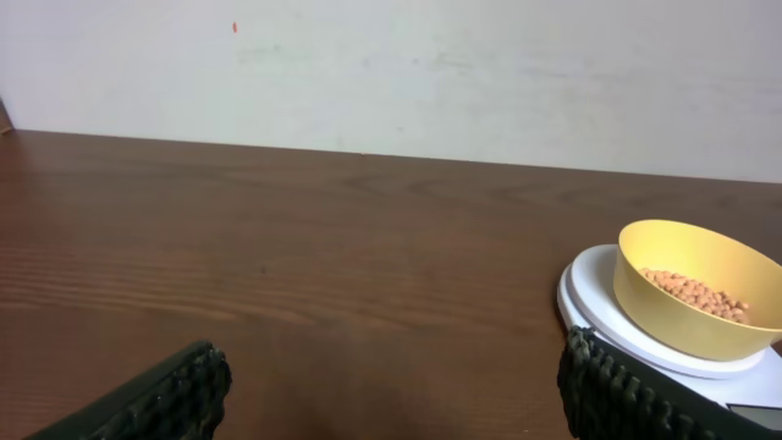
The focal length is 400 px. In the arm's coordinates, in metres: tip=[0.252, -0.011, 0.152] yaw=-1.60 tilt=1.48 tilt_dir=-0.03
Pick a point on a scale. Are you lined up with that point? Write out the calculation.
Scale: at (739, 383)
Going straight down, the gripper lands: below the image
Gap right in the image: about 0.251 m
Gap up in the image: about 0.109 m
Image right, in the arm's axes = (cos(yaw), sin(yaw)) = (cos(-1.60), sin(-1.60)) = (-0.029, -1.000)
Image up, in the arm's axes = (-sin(yaw), cos(yaw)) = (1.000, -0.029)
Move = gap right * image right + gap up * image up = 0.251 * (-0.029, -1.000) + 0.109 * (1.000, -0.029) = (0.102, -0.254) m
Goal = tip + move = (0.252, -0.011) + (0.102, -0.254) = (0.354, -0.265) m
Distance to move = sqrt(0.102^2 + (-0.254)^2) = 0.274 m
Lined up (within 0.02 m)? 0.274 >= 0.02, so no
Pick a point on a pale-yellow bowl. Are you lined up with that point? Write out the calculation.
Pale-yellow bowl: at (664, 245)
Going straight down, the gripper lands: below the image
Gap right in the image: about 0.237 m
Gap up in the image: about 0.211 m
Image right, in the arm's axes = (cos(yaw), sin(yaw)) = (cos(-1.60), sin(-1.60)) = (-0.029, -1.000)
Image up, in the arm's axes = (-sin(yaw), cos(yaw)) = (1.000, -0.029)
Move = gap right * image right + gap up * image up = 0.237 * (-0.029, -1.000) + 0.211 * (1.000, -0.029) = (0.204, -0.243) m
Goal = tip + move = (0.252, -0.011) + (0.204, -0.243) = (0.456, -0.254) m
Distance to move = sqrt(0.204^2 + (-0.243)^2) = 0.317 m
Lined up (within 0.02 m)? 0.317 >= 0.02, so no
